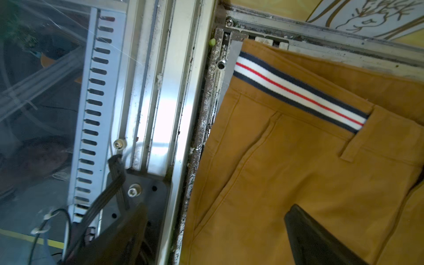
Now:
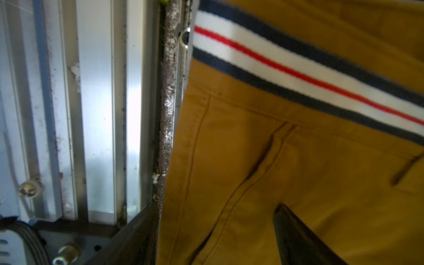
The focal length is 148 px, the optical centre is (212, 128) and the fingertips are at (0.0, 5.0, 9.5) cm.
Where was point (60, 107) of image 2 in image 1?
[147, 97]
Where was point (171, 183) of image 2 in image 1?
[209, 143]
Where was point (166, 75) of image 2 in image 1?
[207, 85]
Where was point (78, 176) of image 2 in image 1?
[146, 142]
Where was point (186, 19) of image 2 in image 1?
[221, 54]
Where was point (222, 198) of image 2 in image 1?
[239, 153]
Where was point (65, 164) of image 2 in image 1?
[141, 132]
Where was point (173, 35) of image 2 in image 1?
[214, 63]
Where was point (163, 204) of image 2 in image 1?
[200, 160]
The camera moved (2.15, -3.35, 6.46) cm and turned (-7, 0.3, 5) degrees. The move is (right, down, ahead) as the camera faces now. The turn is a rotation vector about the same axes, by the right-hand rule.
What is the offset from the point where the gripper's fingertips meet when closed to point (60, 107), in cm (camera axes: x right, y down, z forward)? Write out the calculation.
Match in image 1: (147, 97)
Lens distortion: small
Corrected for the turn = (147, 97) rotated by (7, -0.3, -5) degrees = (141, 84)
Disparity in x = 141 − 60 = 81 px
Pixels from centre = 141 − 212 = -71 px
Depth = (focal length × move right − pixels from centre × move ahead) ÷ disparity = (148 × 2.15 − (-71) × 6.46) ÷ 81 = (318.2 − (-458.66)) ÷ 81 = 776.86 ÷ 81 = 9.6 cm
Right of the camera = (x − centre x) × depth ÷ focal length = (60 − 212) × 9.6 ÷ 148 = -9.9 cm
Down from the camera = (y − centre y) × depth ÷ focal length = (107 − 128) × 9.6 ÷ 148 = -1.4 cm
From the fingertips = (right, down, depth) − fingertips = (-9.9, -1.4, 9.6) − (0.0, 5.0, 9.5) = (-9.9, -6.4, 0.1) cm
Between the fingers? no
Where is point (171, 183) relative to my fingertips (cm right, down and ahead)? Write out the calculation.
Match in image 1: (209, 143)
Lens distortion: small
Corrected for the turn = (209, 143) rotated by (7, -0.3, -5) degrees = (209, 125)
Disparity in y = 125 − 183 = -58 px
Pixels from centre = 125 − 128 = -3 px
Depth = (focal length × move down − pixels from centre × move ahead) ÷ disparity = (148 × (-3.35) − (-3) × 6.46) ÷ (-58) = (-495.8 − (-19.38)) ÷ (-58) = -476.42 ÷ (-58) = 8.2 cm
Right of the camera ≈ -2.3 cm
Down from the camera ≈ 2.8 cm
From the fingertips = (right, down, depth) − fingertips = (-2.3, 2.8, 8.2) − (0.0, 5.0, 9.5) = (-2.3, -2.2, -1.3) cm
Between the fingers? no
